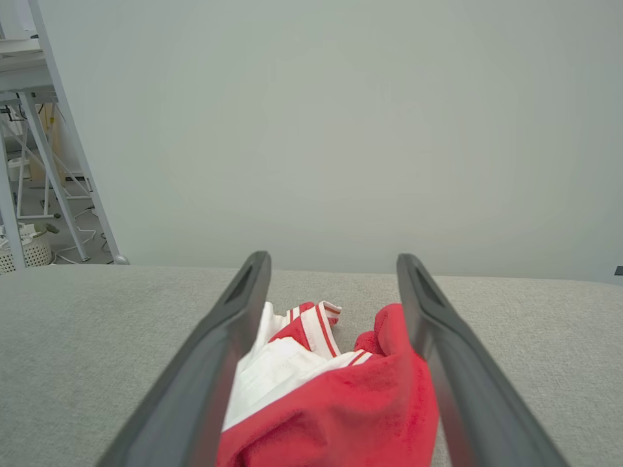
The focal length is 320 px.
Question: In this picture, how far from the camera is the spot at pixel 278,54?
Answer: 55.5 centimeters

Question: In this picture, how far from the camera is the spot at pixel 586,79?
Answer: 45.2 centimeters

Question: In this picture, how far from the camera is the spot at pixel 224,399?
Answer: 7.3 centimeters

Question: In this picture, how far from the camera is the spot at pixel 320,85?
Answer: 55.9 centimeters

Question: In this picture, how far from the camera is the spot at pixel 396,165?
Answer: 58.0 centimeters

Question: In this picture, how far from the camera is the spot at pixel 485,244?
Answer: 59.9 centimeters

